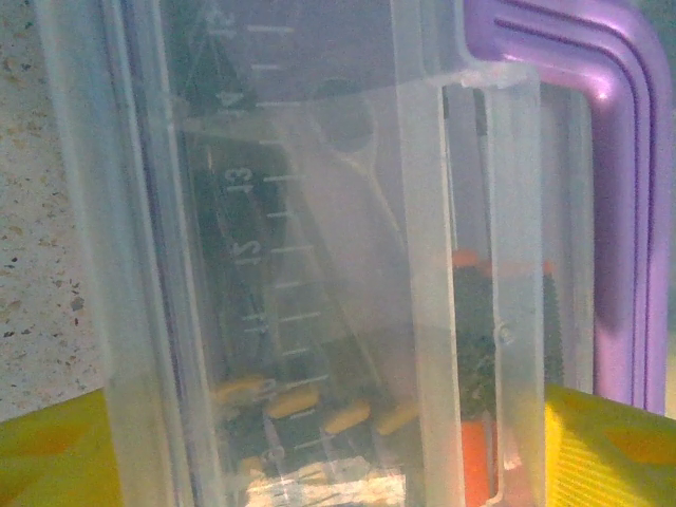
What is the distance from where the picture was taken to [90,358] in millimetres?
156

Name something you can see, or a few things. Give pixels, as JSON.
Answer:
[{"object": "purple handle", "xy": [623, 211]}, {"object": "clear lid", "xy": [318, 211]}, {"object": "screwdriver", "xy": [475, 445]}]

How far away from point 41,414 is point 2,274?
95 millimetres

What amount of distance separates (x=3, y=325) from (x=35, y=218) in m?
0.04

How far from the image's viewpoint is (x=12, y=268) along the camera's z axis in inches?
5.59

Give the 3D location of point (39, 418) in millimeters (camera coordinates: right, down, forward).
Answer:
(-53, 29, 72)

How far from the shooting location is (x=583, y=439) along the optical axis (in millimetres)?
69

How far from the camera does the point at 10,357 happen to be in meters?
0.14

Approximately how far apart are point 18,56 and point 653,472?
20.0cm

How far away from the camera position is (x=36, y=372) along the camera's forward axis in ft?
0.48

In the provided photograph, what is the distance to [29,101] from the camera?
14.2cm

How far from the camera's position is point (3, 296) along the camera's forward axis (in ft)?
0.46

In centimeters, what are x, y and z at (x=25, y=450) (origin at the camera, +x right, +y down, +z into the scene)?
(-5.2, 3.3, 6.8)

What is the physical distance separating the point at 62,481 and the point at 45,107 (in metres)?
0.14

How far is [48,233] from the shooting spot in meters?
0.15
